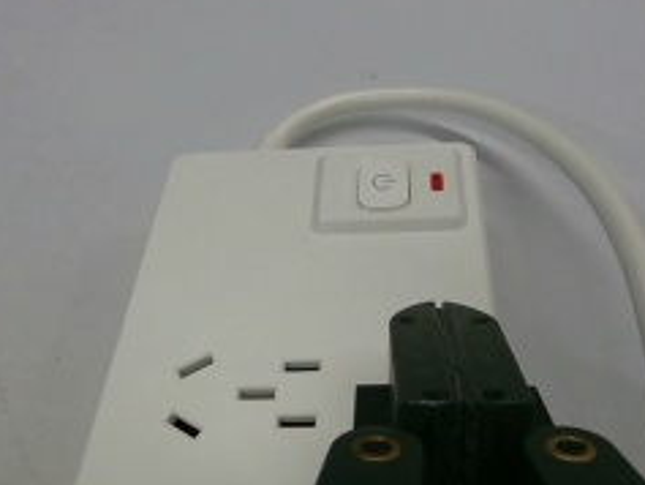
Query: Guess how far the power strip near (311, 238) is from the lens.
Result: Roughly 14.5 centimetres
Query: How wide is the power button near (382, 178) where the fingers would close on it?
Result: Roughly 1.2 centimetres
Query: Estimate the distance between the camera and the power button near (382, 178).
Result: Roughly 15.2 centimetres
